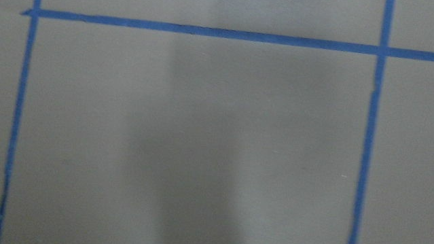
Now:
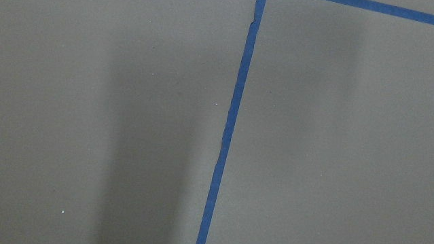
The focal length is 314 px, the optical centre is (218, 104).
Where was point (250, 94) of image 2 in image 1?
[377, 163]
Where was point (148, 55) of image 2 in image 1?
[268, 133]
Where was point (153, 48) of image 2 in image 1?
[272, 126]
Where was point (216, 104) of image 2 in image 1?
[342, 176]
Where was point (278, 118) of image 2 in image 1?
[408, 184]
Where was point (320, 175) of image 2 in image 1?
out of view
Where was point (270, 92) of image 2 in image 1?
[397, 159]
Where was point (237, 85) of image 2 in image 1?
[362, 155]
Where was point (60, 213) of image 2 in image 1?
out of view
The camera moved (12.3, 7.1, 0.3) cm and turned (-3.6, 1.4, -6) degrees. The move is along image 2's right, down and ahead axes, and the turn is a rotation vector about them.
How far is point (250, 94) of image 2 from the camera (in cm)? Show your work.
Same point in image 1: (377, 163)
Lens distortion: small
With the camera's turn undone = (377, 163) rotated by (3.6, -1.4, 6) degrees = (360, 158)
Shift in x = 360 − 250 = 110 px
Pixels from centre = 360 − 218 = 142 px
Depth = (focal length × move right − pixels from centre × move ahead) ÷ shift = (314 × 12.3 − 142 × 0.3) ÷ 110 = (3862.2 − 42.6) ÷ 110 = 3819.6 ÷ 110 = 34.7 cm
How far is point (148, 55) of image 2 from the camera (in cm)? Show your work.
Same point in image 1: (268, 133)
Lens distortion: small
With the camera's turn undone = (268, 133) rotated by (3.6, -1.4, 6) degrees = (258, 118)
Shift in x = 258 − 148 = 110 px
Pixels from centre = 258 − 218 = 40 px
Depth = (focal length × move right − pixels from centre × move ahead) ÷ shift = (314 × 12.3 − 40 × 0.3) ÷ 110 = (3862.2 − 12) ÷ 110 = 3850.2 ÷ 110 = 35.0 cm
